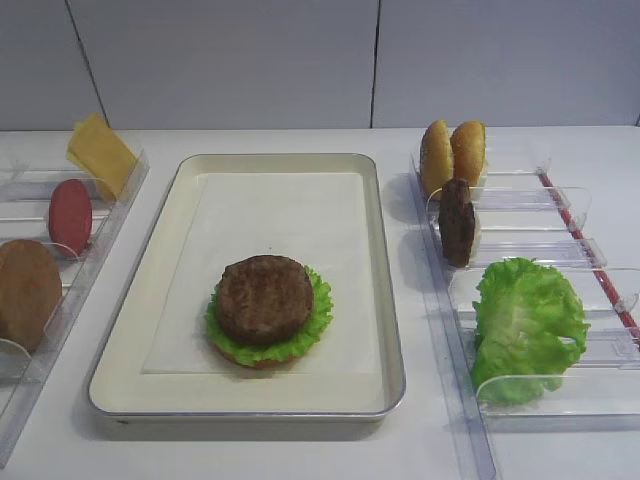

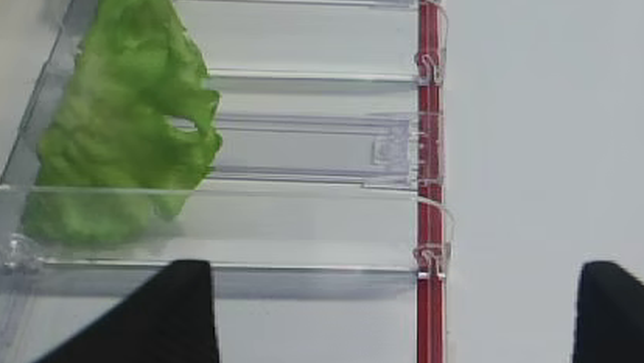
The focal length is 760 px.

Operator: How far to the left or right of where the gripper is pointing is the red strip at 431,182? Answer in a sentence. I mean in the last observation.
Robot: The side-to-side move that centers the gripper on the red strip at 431,182 is 0.6 inches right.
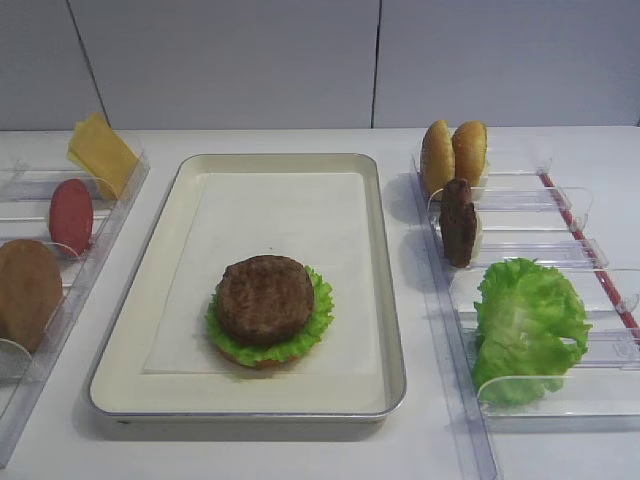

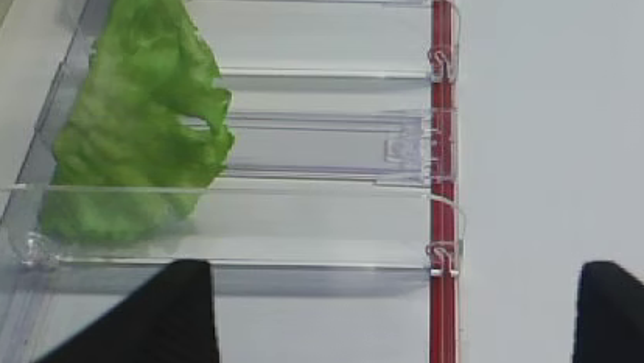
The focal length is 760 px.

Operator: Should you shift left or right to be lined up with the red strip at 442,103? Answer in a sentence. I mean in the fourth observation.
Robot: In the photo, the red strip at 442,103 is found to the right of the gripper.
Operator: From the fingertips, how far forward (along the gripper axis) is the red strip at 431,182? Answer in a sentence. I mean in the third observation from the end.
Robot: The along-axis distance from the fingertips to the red strip at 431,182 works out to 8.0 inches.
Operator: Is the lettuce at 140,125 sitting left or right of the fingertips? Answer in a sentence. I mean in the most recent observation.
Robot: Compared with the jaws, the lettuce at 140,125 is off to the left.
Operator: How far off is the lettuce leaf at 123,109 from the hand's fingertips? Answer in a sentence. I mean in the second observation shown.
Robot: The lettuce leaf at 123,109 is located 7.8 inches from the end effector's fingertips.
